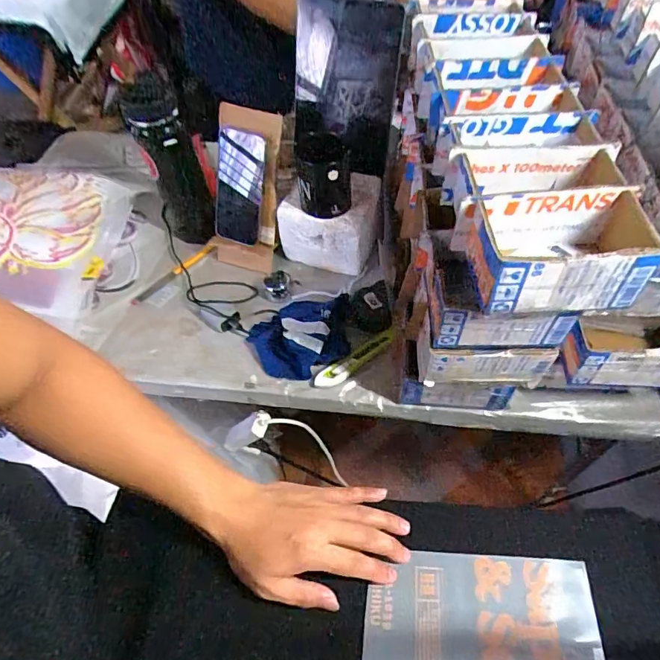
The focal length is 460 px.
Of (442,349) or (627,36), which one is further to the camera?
(627,36)

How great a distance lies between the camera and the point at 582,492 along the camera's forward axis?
786mm

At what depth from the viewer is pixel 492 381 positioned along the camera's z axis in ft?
1.857

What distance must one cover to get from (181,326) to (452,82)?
53.9 centimetres

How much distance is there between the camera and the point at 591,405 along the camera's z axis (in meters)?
0.636

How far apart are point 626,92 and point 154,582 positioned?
2.374 ft

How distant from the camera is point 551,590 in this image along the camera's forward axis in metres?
0.385

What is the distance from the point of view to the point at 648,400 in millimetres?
635

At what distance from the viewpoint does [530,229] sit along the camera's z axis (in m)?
0.466

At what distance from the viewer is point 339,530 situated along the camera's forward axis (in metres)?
0.397

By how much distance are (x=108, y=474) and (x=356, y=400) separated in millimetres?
354

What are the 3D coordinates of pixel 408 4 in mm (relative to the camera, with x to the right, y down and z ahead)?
(122, -490, 715)

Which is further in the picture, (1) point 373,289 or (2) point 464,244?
(1) point 373,289

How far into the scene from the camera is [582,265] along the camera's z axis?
38.4 cm

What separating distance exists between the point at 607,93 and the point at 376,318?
424 millimetres

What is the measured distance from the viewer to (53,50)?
60.08 inches

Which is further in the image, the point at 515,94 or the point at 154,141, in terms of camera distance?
the point at 154,141

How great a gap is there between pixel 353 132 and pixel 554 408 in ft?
2.348

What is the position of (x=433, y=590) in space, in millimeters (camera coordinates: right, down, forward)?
(94, 235, 396)

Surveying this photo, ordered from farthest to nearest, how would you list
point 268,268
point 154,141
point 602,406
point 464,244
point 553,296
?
point 268,268, point 154,141, point 602,406, point 464,244, point 553,296

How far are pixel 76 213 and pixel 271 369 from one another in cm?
40.3

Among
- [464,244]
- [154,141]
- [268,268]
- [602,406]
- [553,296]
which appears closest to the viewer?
[553,296]

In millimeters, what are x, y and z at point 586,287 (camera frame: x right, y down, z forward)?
(236, -39, 404)
